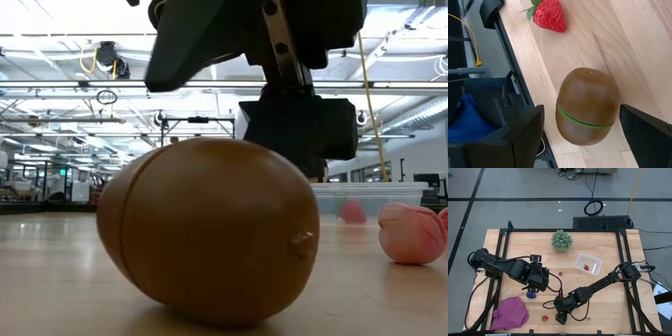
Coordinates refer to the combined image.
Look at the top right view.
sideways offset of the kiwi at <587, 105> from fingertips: 4 mm right
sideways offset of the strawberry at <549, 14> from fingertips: 27 mm left
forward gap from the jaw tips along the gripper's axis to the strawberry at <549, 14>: 57 mm
